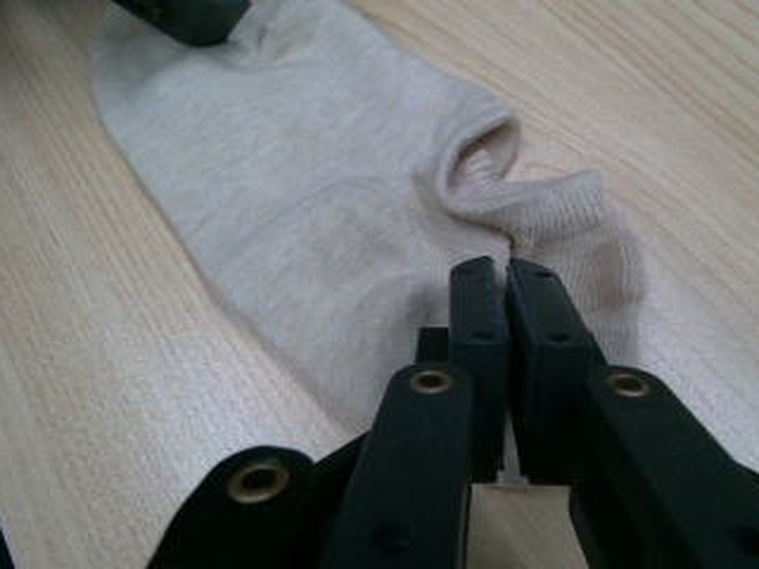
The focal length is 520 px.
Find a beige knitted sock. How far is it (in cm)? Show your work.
Pixel: (319, 155)
Opposite edges: (238, 312), (466, 84)
Size in pixels = √((466 − 238)² + (312 − 84)²) = 322 px
Physical size ≈ 8.5 cm
Depth = focal length × physical size / size in pixels = 520 × 8.5 / 322 = 13.7 cm
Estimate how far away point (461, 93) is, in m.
0.141
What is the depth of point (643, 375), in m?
0.071
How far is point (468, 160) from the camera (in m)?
0.119
